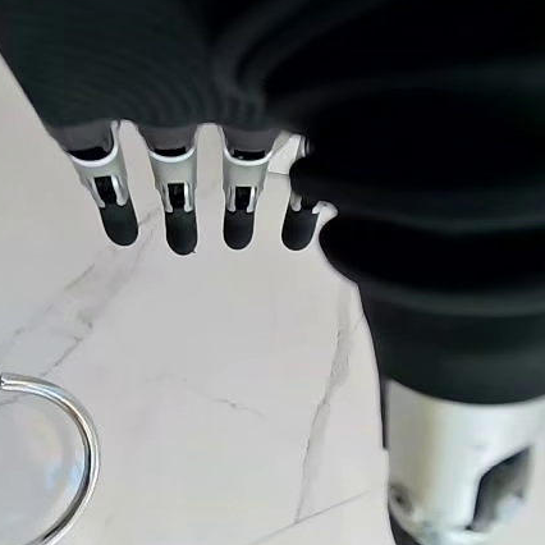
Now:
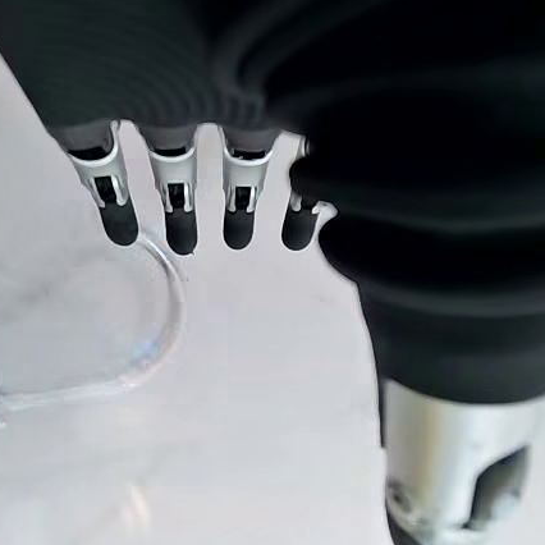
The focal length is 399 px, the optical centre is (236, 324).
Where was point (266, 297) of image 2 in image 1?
[191, 412]
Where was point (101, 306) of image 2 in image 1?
[12, 457]
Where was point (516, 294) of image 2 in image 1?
on the gripper
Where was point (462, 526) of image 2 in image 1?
on the gripper
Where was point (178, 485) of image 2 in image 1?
out of view
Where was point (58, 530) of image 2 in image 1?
out of view
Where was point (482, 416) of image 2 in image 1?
on the gripper
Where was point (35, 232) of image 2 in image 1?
out of view
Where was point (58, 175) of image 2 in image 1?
out of view
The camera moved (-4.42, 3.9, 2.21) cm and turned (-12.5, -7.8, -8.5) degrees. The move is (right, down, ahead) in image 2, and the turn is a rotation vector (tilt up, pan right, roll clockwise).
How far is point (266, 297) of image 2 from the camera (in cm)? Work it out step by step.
Match in image 1: (191, 412)
Lens distortion: small
Corrected for the turn = (191, 412) rotated by (12.5, 7.8, 8.5) degrees = (240, 320)
Parallax in x = 240 - 266 = -26 px
Pixels from centre = 240 - 236 = 4 px
Depth = (focal length * move right - pixels from centre * move ahead) / parallax = (399 * (-4.42) - 4 * 2.21) / (-26) = (-1763.58 - 8.84) / (-26) = -1772.42 / (-26) = 68.2 cm
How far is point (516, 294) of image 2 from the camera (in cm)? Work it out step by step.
Match in image 1: it moves with the camera, so can't triangulate
Depth ≈ 5.8 cm
